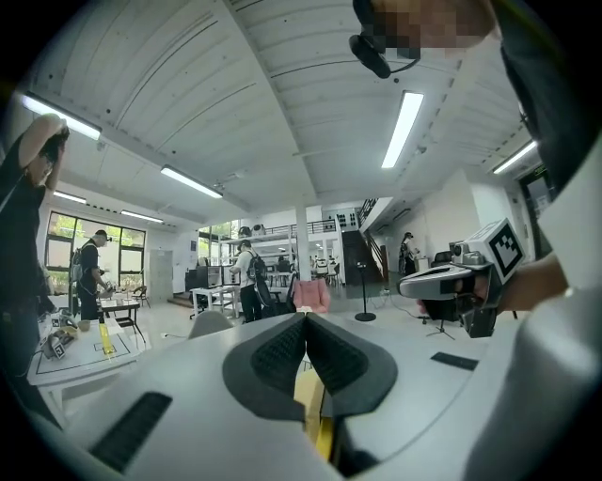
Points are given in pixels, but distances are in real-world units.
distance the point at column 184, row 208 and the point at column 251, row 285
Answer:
Somewhere around 10.3 ft.
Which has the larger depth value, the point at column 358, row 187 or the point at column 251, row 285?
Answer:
The farther one is the point at column 358, row 187.
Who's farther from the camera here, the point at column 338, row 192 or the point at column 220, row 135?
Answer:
The point at column 338, row 192.
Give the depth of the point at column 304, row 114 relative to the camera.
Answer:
About 4.4 ft from the camera.
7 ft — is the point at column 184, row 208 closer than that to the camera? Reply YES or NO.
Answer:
NO
